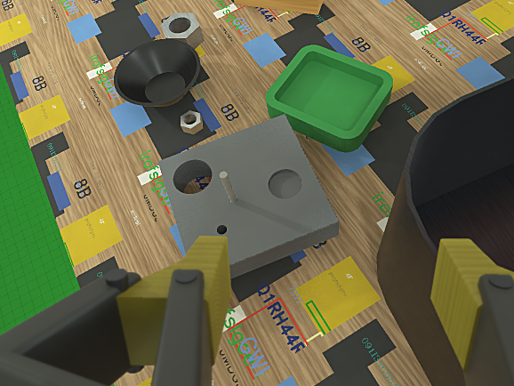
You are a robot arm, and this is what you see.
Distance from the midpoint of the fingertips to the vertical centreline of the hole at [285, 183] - 13.7 cm
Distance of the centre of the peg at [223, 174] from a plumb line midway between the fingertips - 13.9 cm
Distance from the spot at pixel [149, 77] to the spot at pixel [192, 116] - 7.7 cm
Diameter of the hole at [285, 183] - 2.8 cm
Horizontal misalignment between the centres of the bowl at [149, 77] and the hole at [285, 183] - 18.5 cm
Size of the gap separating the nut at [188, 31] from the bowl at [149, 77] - 1.1 cm
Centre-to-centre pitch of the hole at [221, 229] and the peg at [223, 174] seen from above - 2.7 cm
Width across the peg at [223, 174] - 0.6 cm
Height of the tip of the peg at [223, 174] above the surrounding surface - 4.1 cm
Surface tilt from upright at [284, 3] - 0 deg
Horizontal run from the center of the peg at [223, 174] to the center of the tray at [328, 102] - 14.3 cm
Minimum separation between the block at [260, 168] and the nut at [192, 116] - 3.7 cm
